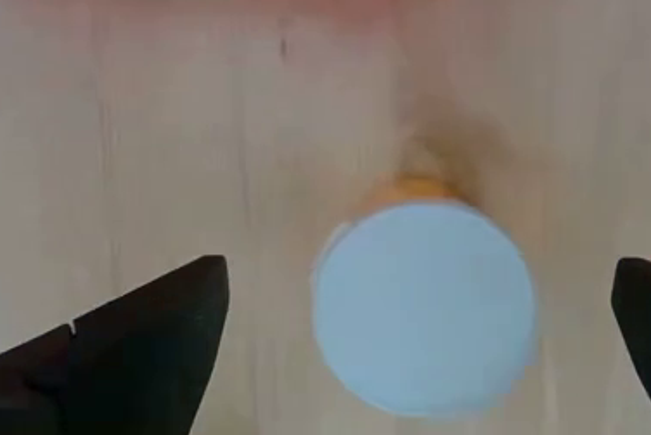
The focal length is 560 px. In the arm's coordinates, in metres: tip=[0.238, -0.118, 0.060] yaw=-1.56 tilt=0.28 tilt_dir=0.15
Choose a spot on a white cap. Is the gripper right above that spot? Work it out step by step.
White cap: at (423, 285)
Spot straight below the gripper: (400, 277)
Gap right in the picture ≈ 0.005 m
Gap up in the picture ≈ -0.002 m
Picture right, in the arm's axes = (cos(yaw), sin(yaw)) = (cos(-1.56), sin(-1.56)) = (0.011, -1.000)
Picture up, in the arm's axes = (-sin(yaw), cos(yaw)) = (1.000, 0.011)
Move = gap right × picture right + gap up × picture up = 0.005 × (0.011, -1.000) + (-0.002) × (1.000, 0.011) = (-0.002, -0.005) m
Goal = tip + move = (0.238, -0.118) + (-0.002, -0.005) = (0.236, -0.123) m
Length of the move = √((-0.002)² + (-0.005)²) = 0.005 m
Lined up (within 0.02 m)? 0.005 < 0.02, so yes
